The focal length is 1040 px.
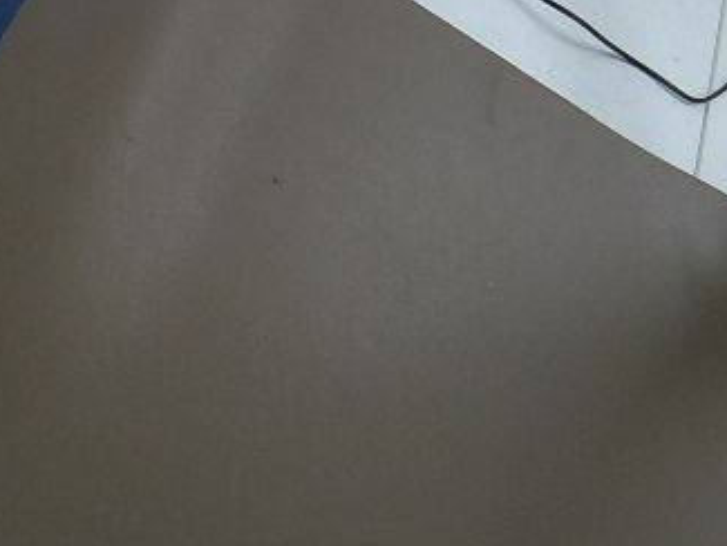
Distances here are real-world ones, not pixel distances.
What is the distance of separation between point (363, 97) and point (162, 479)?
0.18m

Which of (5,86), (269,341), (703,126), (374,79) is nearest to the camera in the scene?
(5,86)

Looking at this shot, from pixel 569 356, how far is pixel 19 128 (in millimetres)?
242

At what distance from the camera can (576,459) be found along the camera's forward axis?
1.428 feet

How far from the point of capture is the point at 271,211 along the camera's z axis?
0.39 m

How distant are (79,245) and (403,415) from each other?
0.450 feet

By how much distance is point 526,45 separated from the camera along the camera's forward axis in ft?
2.09

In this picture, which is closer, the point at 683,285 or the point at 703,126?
the point at 683,285

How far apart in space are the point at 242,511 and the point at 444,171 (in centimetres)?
16.7

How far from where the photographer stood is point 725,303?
1.652 ft

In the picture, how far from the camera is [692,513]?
0.46m

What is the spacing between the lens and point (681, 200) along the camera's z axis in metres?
0.51

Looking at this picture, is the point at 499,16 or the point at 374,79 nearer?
the point at 374,79

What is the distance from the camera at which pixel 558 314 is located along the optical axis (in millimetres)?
451

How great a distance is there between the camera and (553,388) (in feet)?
1.44

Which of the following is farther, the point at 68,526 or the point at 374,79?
the point at 374,79

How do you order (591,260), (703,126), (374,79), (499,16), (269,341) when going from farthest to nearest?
(703,126)
(499,16)
(591,260)
(374,79)
(269,341)

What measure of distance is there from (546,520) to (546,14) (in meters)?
0.35

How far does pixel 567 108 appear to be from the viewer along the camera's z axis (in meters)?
0.49

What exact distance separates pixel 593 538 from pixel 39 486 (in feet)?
0.72

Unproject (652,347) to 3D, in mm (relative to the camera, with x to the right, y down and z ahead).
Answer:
(125, 32, 473)

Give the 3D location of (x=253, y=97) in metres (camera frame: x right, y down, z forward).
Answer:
(-0.043, -0.069, 0.403)

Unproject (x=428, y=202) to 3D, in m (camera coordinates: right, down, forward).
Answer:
(0.027, -0.029, 0.433)
